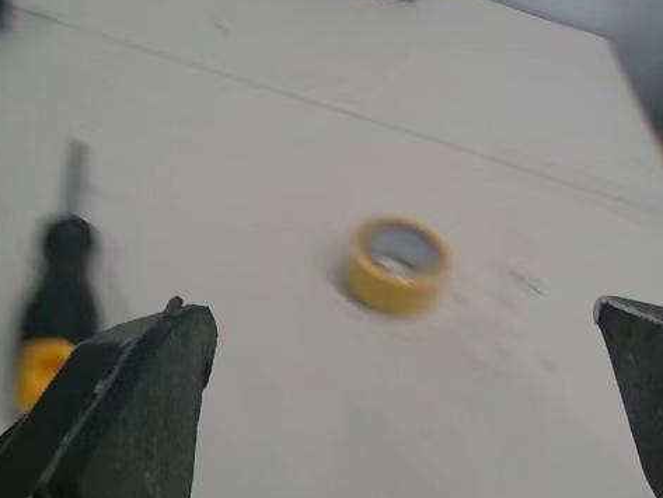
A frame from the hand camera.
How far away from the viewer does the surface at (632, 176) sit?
Approx. 16.7 in.

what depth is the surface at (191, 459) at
Approx. 3.4 in.

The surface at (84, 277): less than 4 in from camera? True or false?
False.

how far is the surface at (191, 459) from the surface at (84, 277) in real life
Approx. 5.4 in.

